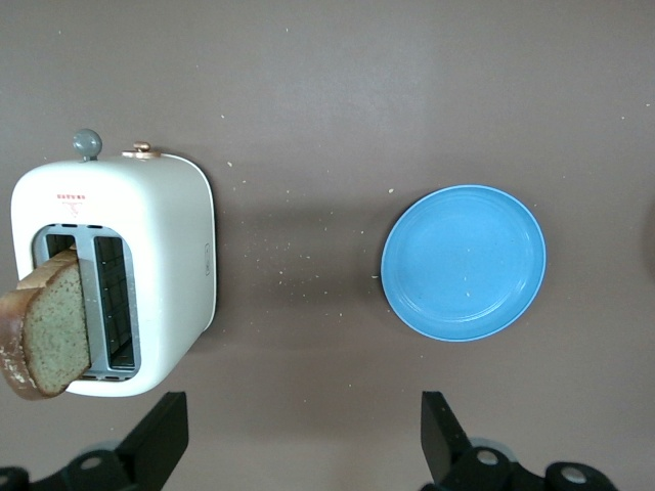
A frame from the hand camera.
Looking at the image, the toaster is positioned relative to the bread slice in this vertical direction: up.
From the camera's view, the toaster is located, with respect to the hand, on the left.
As viewed by the camera, the bread slice sits, relative to the gripper fingers, on the left.
